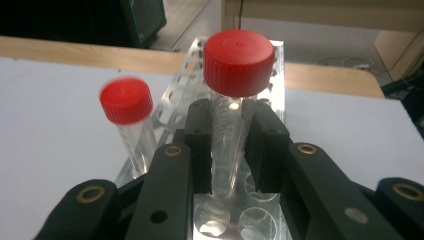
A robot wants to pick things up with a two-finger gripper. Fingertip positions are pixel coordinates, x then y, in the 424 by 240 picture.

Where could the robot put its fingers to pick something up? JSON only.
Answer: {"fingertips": [[97, 152], [180, 121]]}

